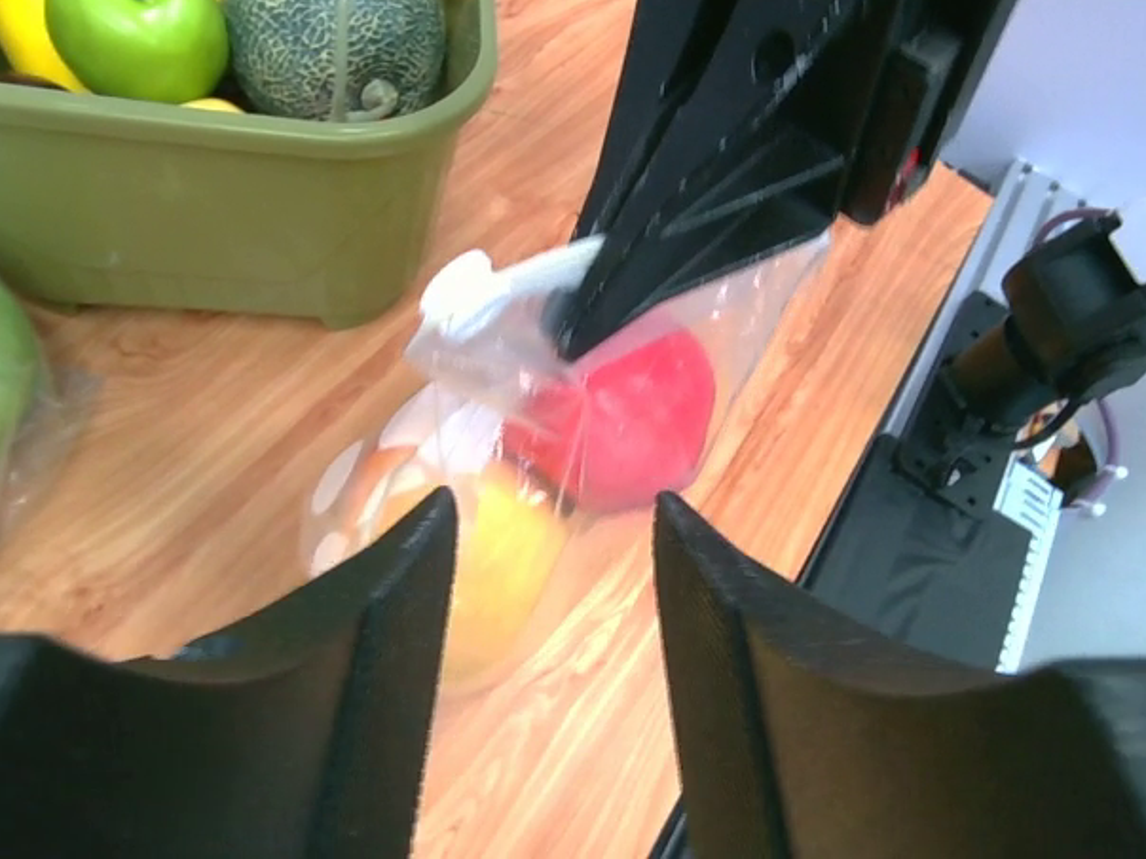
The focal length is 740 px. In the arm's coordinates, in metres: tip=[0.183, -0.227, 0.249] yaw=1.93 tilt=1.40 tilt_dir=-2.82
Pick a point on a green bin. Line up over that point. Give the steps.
Green bin: at (101, 200)
Spot straight below the gripper: (449, 702)
Error right in the image ≈ -0.167 m
Error up in the image ≈ 0.166 m
Image right, in the arm's axes = (cos(yaw), sin(yaw)) = (cos(1.93), sin(1.93)) = (-0.352, 0.936)
Image up, in the arm's axes = (-sin(yaw), cos(yaw)) = (-0.936, -0.352)
Move = error right × image right + error up × image up = -0.167 × (-0.352, 0.936) + 0.166 × (-0.936, -0.352) = (-0.097, -0.215) m
Goal = tip + move = (0.183, -0.227) + (-0.097, -0.215) = (0.086, -0.442) m
Distance to move = √((-0.097)² + (-0.215)²) = 0.236 m
Lined up before the move (within 0.02 m)? 0.236 ≥ 0.02, so no
